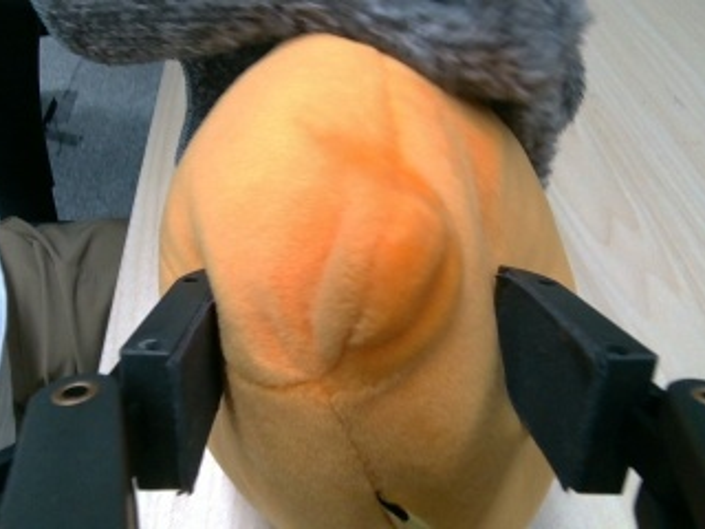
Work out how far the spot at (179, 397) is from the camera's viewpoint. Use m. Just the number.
0.064

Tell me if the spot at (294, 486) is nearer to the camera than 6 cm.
no

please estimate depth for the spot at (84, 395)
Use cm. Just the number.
6.0

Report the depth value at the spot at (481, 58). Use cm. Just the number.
11.4

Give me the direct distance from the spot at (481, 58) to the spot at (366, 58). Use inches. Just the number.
1.1

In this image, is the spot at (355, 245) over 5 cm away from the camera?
yes

